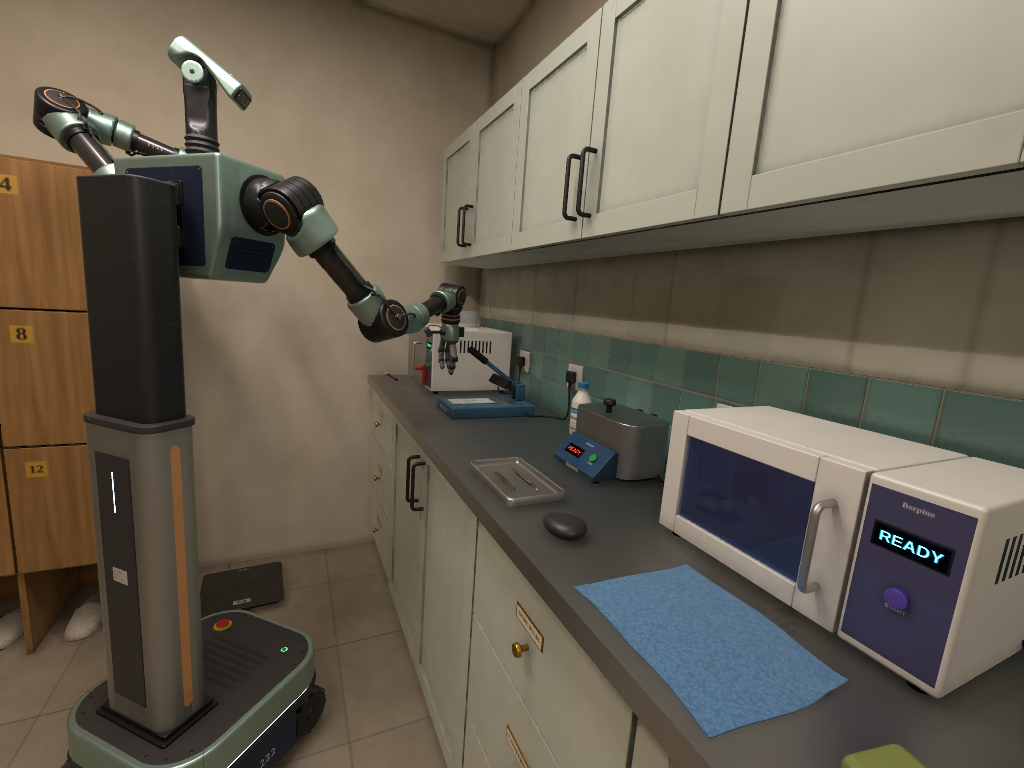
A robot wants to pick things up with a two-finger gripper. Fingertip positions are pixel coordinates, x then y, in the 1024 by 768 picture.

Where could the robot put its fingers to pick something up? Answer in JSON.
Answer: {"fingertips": [[537, 527], [590, 535]]}

